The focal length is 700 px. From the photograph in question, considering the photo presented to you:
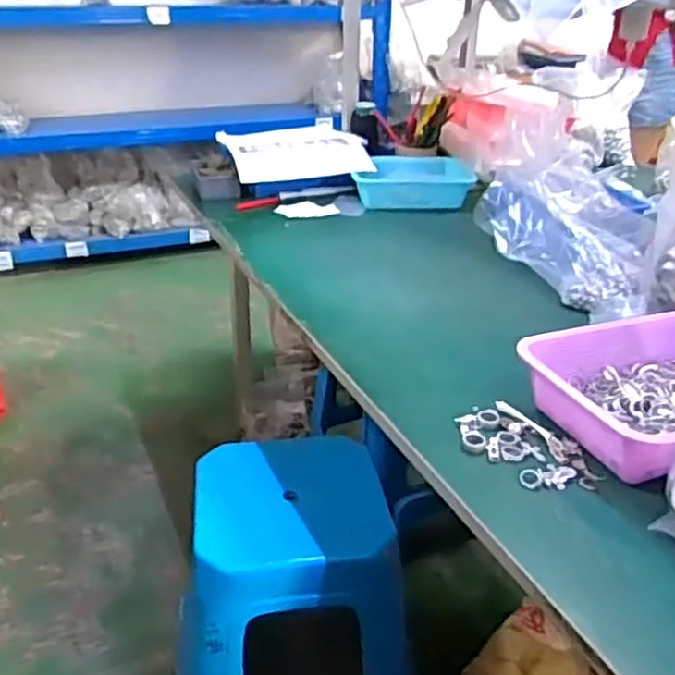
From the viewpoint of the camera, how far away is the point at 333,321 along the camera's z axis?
42.11 inches

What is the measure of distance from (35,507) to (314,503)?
38.98 inches

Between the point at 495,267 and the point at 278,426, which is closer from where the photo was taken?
the point at 495,267

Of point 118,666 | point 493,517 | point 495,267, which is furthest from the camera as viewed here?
point 118,666

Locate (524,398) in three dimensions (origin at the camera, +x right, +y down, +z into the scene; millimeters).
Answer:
(224, 72, 839)

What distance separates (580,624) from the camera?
1.858ft

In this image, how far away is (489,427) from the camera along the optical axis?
78.9 centimetres

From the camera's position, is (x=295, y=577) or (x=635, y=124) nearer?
(x=295, y=577)

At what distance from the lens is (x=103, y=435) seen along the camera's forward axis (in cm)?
195.6

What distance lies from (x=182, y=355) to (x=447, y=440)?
1489mm

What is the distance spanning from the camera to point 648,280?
3.416ft

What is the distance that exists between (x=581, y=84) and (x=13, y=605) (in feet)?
5.601

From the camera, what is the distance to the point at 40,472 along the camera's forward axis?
185.6 cm

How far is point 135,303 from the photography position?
2654 millimetres

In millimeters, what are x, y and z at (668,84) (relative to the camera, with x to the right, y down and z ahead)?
(1095, -835, 2317)

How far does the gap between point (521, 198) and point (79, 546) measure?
1191 millimetres

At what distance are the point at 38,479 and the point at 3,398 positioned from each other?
1.168 feet

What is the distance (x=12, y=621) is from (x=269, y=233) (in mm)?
930

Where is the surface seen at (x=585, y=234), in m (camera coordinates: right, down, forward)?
(0.397, -0.165, 1.120)

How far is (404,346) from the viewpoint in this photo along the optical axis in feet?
3.305

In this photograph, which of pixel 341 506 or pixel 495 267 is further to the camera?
pixel 495 267

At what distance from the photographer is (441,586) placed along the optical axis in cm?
153.6

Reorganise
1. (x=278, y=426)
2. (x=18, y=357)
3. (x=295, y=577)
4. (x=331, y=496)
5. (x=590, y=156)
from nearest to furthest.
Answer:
1. (x=295, y=577)
2. (x=331, y=496)
3. (x=590, y=156)
4. (x=278, y=426)
5. (x=18, y=357)
